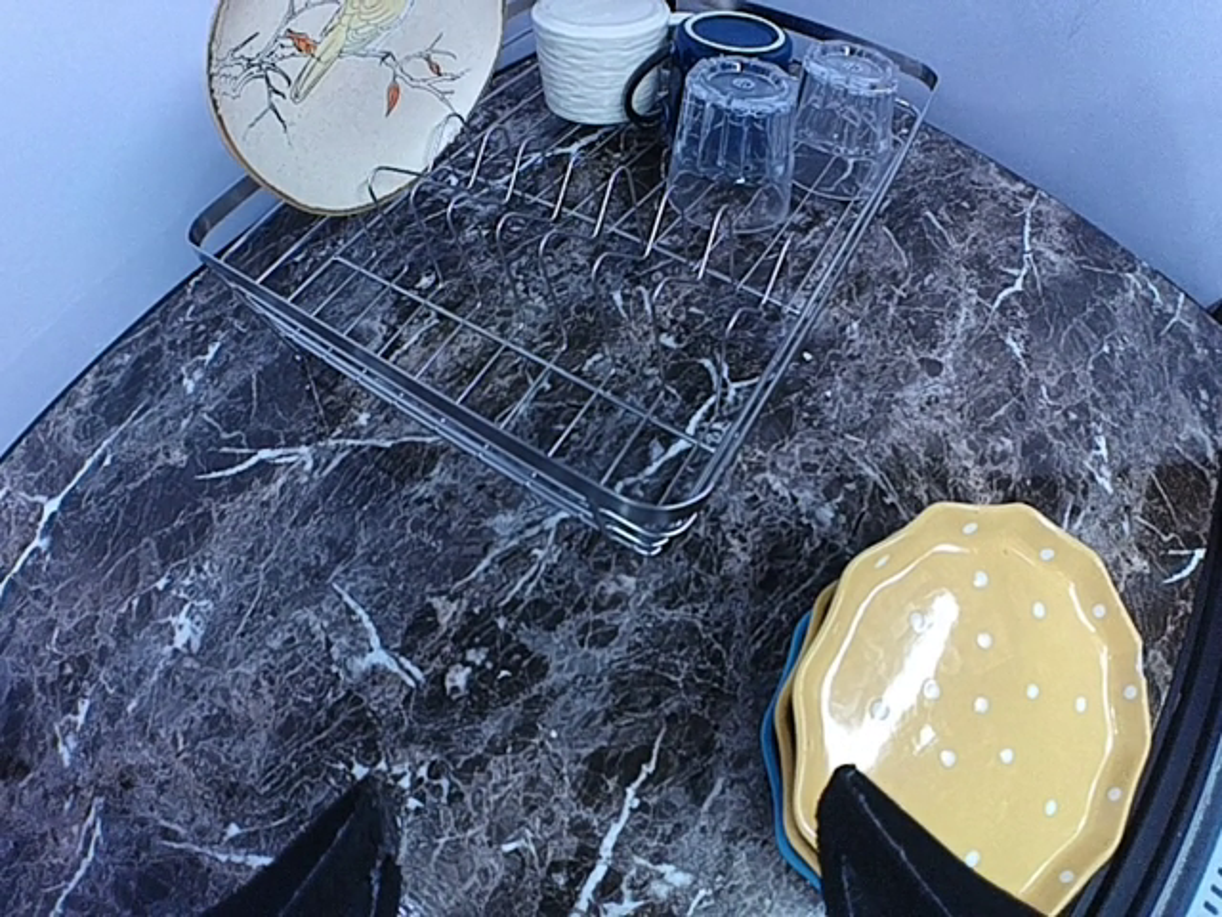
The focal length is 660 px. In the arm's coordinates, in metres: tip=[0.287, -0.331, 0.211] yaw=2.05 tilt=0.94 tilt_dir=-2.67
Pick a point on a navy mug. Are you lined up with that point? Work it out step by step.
Navy mug: pixel (715, 33)
Where the gripper would land if it went straight down: (607, 806)
Gap right in the image: about 0.082 m
Gap up in the image: about 0.436 m
Image right, in the arm's axes = (cos(yaw), sin(yaw)) = (cos(2.05), sin(2.05)) = (-0.461, 0.887)
Image up, in the arm's axes = (-sin(yaw), cos(yaw)) = (-0.887, -0.461)
Move = gap right * image right + gap up * image up = 0.082 * (-0.461, 0.887) + 0.436 * (-0.887, -0.461) = (-0.425, -0.128) m
Target = tip + move = (0.287, -0.331) + (-0.425, -0.128) = (-0.138, -0.459) m
Length of the move = sqrt((-0.425)^2 + (-0.128)^2) = 0.444 m
Lined up (within 0.02 m)? 0.444 >= 0.02, so no
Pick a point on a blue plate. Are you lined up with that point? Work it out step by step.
Blue plate: pixel (795, 860)
Where the gripper would land if it went straight down: (607, 806)
Gap right in the image: about 0.075 m
Gap up in the image: about -0.028 m
Image right, in the arm's axes = (cos(yaw), sin(yaw)) = (cos(2.05), sin(2.05)) = (-0.461, 0.887)
Image up, in the arm's axes = (-sin(yaw), cos(yaw)) = (-0.887, -0.461)
Move = gap right * image right + gap up * image up = 0.075 * (-0.461, 0.887) + (-0.028) * (-0.887, -0.461) = (-0.010, 0.079) m
Target = tip + move = (0.287, -0.331) + (-0.010, 0.079) = (0.277, -0.252) m
Length of the move = sqrt((-0.010)^2 + 0.079^2) = 0.080 m
Lined up (within 0.02 m)? 0.080 >= 0.02, so no
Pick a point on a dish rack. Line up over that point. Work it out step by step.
Dish rack: pixel (600, 344)
Where the gripper would land if it went straight down: (607, 806)
Gap right in the image: about 0.000 m
Gap up in the image: about 0.252 m
Image right, in the arm's axes = (cos(yaw), sin(yaw)) = (cos(2.05), sin(2.05)) = (-0.461, 0.887)
Image up, in the arm's axes = (-sin(yaw), cos(yaw)) = (-0.887, -0.461)
Move = gap right * image right + gap up * image up = 0.000 * (-0.461, 0.887) + 0.252 * (-0.887, -0.461) = (-0.224, -0.116) m
Target = tip + move = (0.287, -0.331) + (-0.224, -0.116) = (0.063, -0.447) m
Length of the move = sqrt((-0.224)^2 + (-0.116)^2) = 0.252 m
Lined up before the move (within 0.02 m)? 0.252 >= 0.02, so no
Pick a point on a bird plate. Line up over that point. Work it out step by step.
Bird plate: pixel (340, 96)
Where the gripper would land if it went straight down: (607, 806)
Gap right in the image: about -0.140 m
Gap up in the image: about 0.329 m
Image right, in the arm's axes = (cos(yaw), sin(yaw)) = (cos(2.05), sin(2.05)) = (-0.461, 0.887)
Image up, in the arm's axes = (-sin(yaw), cos(yaw)) = (-0.887, -0.461)
Move = gap right * image right + gap up * image up = -0.140 * (-0.461, 0.887) + 0.329 * (-0.887, -0.461) = (-0.227, -0.276) m
Target = tip + move = (0.287, -0.331) + (-0.227, -0.276) = (0.060, -0.607) m
Length of the move = sqrt((-0.227)^2 + (-0.276)^2) = 0.357 m
Lined up before the move (within 0.02 m)? 0.357 >= 0.02, so no
